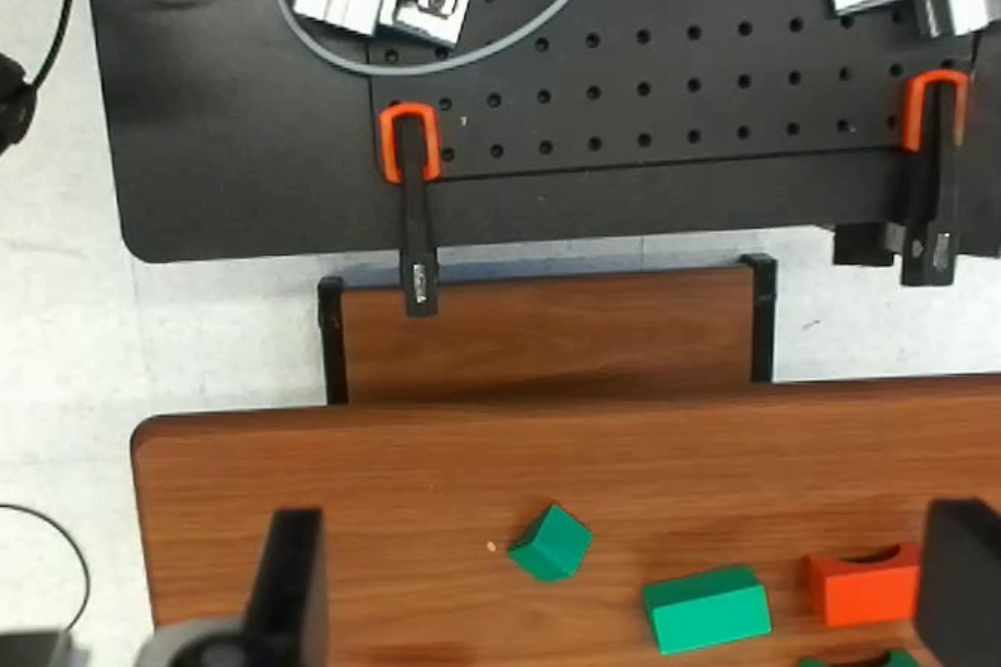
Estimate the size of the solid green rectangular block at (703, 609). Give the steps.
True size ≈ 6.2 cm
Endpoints: (650, 621), (764, 596)
Size in pixels = √((764 − 650)² + (621 − 596)²) = 117 px
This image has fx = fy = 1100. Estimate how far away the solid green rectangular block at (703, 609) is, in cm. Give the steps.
Depth = focal length × true size / size in pixels = 1100 × 6.2 / 117 = 58.3 cm
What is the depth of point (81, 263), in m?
1.387
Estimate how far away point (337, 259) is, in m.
1.380
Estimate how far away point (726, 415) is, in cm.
58.2
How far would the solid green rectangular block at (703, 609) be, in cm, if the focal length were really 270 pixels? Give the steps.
Depth = focal length × true size / size in pixels = 270 × 6.2 / 117 = 14.3 cm
